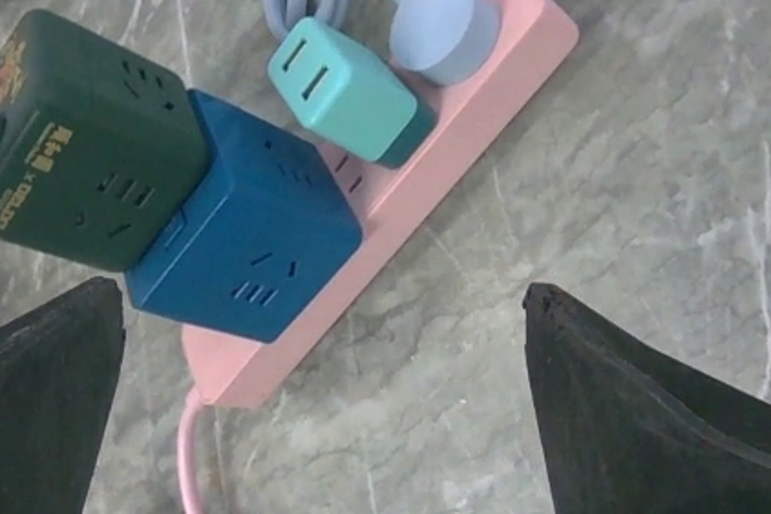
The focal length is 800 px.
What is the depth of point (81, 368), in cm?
12.6
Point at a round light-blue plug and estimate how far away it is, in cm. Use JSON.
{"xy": [444, 26], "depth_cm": 25.9}
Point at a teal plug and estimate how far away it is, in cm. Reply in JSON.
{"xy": [338, 86], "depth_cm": 24.4}
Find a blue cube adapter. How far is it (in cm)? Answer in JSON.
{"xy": [245, 227], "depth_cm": 25.2}
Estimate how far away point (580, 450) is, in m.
0.111
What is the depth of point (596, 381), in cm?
10.3
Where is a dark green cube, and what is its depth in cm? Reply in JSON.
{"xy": [83, 138], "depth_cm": 22.3}
